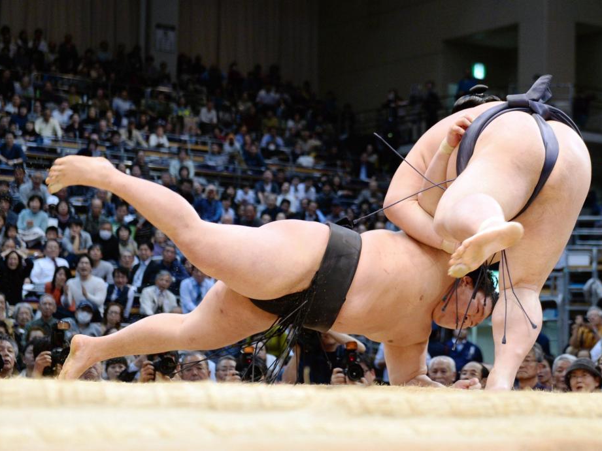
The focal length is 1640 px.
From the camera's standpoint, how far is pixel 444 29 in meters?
28.0

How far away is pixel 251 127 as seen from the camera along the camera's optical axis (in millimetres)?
24643

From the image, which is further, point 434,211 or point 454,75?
point 454,75

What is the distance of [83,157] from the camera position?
4.13 meters

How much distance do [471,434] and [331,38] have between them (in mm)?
30928

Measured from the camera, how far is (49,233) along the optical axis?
1241cm

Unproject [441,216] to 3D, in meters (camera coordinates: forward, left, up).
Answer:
(3.80, -0.33, 0.02)

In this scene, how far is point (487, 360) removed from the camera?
48.9 ft

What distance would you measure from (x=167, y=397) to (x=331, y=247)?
226 cm

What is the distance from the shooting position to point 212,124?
22863mm

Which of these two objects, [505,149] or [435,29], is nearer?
[505,149]

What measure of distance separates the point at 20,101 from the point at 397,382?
13955mm

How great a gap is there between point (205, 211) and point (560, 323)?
3.65 metres

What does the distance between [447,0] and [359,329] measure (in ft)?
78.6

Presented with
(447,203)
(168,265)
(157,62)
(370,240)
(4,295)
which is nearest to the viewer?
(447,203)

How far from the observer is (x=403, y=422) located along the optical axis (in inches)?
79.7

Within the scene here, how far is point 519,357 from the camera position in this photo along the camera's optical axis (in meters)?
4.08

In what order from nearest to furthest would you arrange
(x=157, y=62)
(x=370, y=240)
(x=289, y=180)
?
(x=370, y=240) < (x=289, y=180) < (x=157, y=62)

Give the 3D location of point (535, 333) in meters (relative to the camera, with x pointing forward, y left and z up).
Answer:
(4.14, -0.59, -0.27)

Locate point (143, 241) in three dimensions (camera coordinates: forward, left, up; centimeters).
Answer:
(1285, 124, -13)

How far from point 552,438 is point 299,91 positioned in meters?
28.0

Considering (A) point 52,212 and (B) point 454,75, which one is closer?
(A) point 52,212

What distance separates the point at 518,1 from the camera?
25.6 meters
